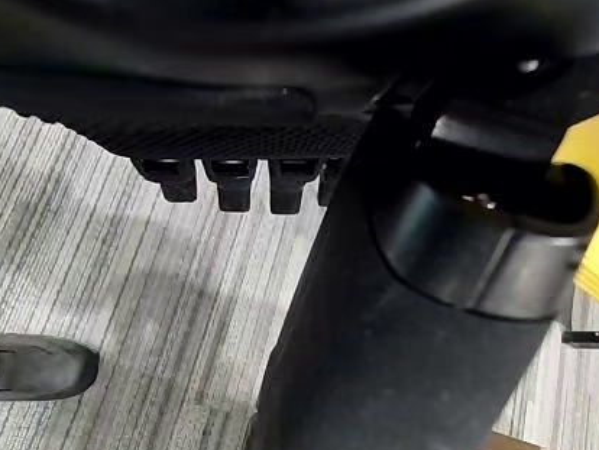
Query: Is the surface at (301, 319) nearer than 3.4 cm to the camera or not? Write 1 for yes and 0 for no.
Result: 0
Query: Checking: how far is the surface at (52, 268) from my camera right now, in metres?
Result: Approximately 0.478 m.
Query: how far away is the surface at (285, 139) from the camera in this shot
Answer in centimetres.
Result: Approximately 7.7 cm.
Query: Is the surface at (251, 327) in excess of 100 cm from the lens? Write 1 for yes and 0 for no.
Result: 0
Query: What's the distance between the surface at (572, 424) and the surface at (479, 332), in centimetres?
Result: Approximately 118.7 cm.
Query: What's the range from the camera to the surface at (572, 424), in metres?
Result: Approximately 1.000 m.
